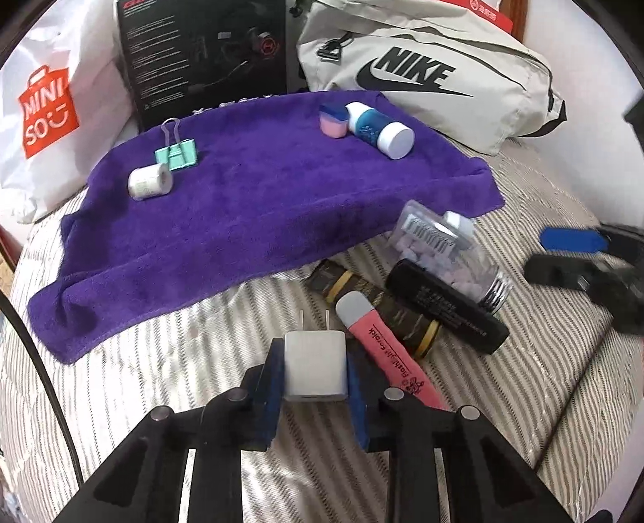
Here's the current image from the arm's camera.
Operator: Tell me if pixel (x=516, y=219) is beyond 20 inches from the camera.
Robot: no
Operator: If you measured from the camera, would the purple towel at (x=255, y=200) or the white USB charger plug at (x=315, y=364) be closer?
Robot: the white USB charger plug
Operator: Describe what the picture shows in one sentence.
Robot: A black gripper reaches over a cushioned fabric surface holding a purple towel, small bottles, a binder clip, a charger and other small items, with bags and a black box behind them.
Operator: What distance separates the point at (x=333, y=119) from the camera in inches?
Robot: 8.9 inches
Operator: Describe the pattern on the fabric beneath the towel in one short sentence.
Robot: It has thin dark stripes on a pale background.
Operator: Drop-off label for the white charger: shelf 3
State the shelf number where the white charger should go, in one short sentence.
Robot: The white charger should go on shelf 3.
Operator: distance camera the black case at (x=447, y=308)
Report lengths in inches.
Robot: 4.9 inches
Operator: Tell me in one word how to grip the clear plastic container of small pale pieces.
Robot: Gently
